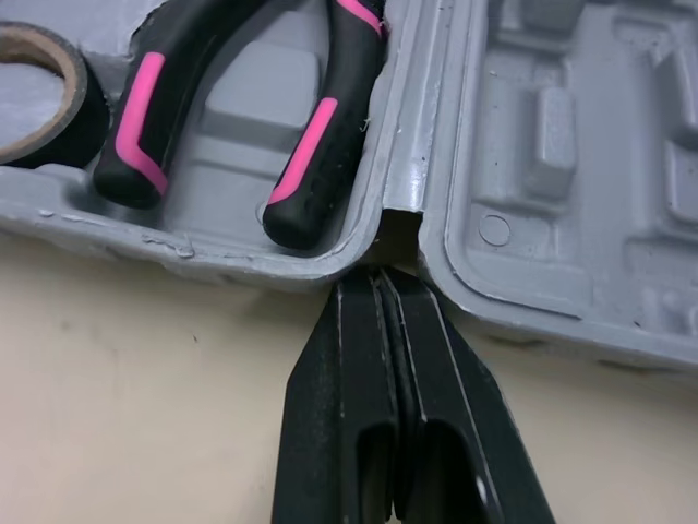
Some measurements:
Question: What's the depth to point (601, 67)? (Unit: mm)
Answer: That's 121 mm.

Question: Can you estimate how far point (601, 67) is from point (397, 299)? (Unit: mm)
Answer: Estimated: 100 mm.

Question: How far does point (356, 36) lie from the point of view of this shot? (Unit: mm)
Answer: About 101 mm from the camera.

Question: What is the Euclidean distance between point (356, 36) and point (601, 39)? (Unit: mm)
Answer: Somewhere around 76 mm.

